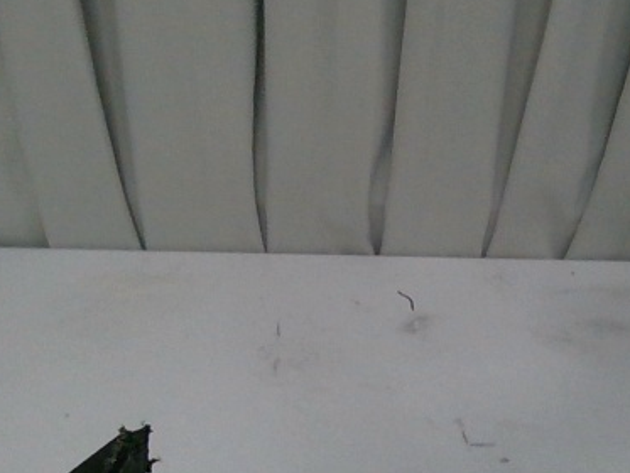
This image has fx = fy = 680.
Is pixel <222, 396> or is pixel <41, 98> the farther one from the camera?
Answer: pixel <41, 98>
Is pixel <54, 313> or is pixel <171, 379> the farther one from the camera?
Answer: pixel <54, 313>
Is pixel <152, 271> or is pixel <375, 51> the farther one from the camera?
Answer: pixel <152, 271>
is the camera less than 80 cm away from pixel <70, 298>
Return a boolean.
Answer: True
